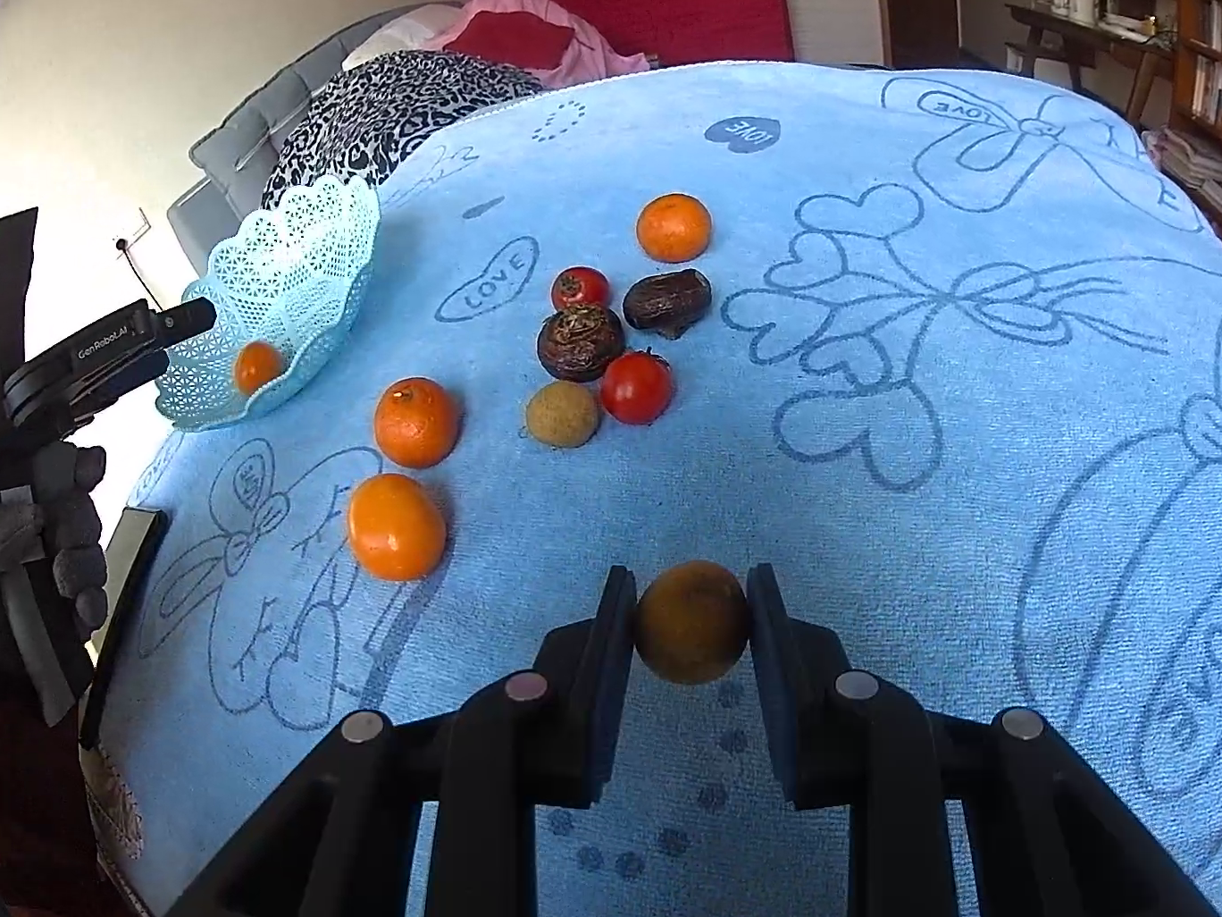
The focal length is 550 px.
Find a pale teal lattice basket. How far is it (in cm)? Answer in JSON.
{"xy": [286, 285], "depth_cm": 35.5}
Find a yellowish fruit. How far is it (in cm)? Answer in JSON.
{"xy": [564, 414], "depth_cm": 20.0}
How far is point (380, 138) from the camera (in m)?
0.99
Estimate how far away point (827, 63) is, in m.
2.82
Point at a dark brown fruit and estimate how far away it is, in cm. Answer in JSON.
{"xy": [584, 337], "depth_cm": 23.0}
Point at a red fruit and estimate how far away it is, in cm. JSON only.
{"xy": [639, 386], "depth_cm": 20.4}
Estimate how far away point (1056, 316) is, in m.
0.21
